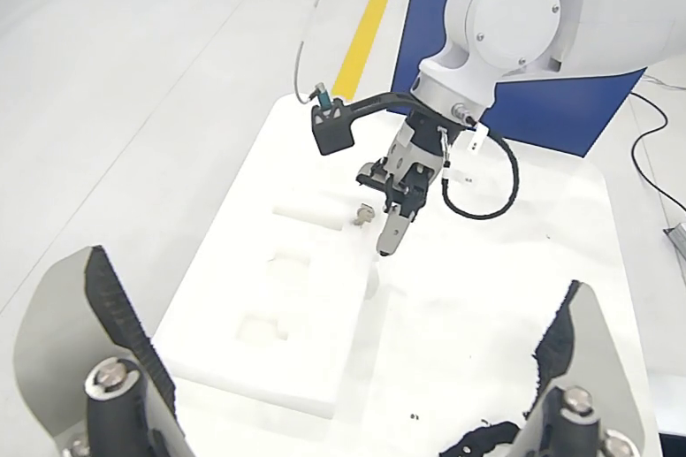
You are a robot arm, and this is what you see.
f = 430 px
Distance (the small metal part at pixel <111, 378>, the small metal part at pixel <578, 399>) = 9.4cm.
